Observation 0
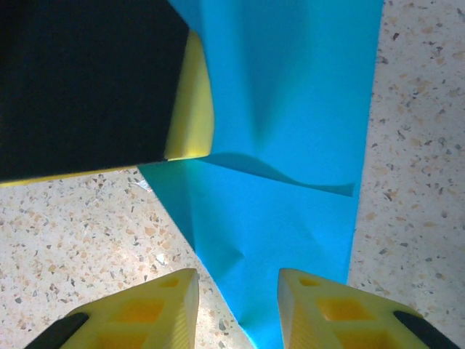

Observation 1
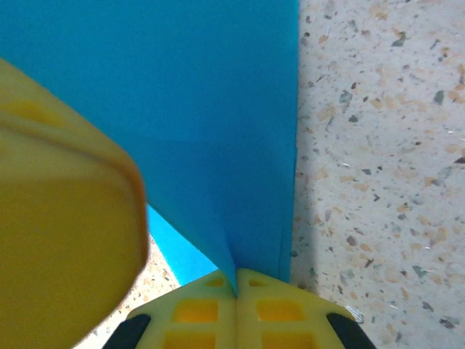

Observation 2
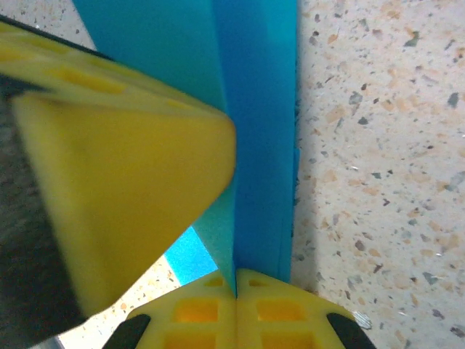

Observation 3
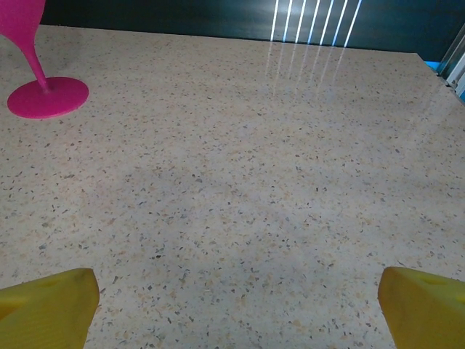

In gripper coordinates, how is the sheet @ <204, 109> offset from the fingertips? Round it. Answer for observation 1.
0 in left / 2 in up / 1 in forward
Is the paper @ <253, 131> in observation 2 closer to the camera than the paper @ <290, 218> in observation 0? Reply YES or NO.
YES
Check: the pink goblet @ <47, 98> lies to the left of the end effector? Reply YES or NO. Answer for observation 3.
YES
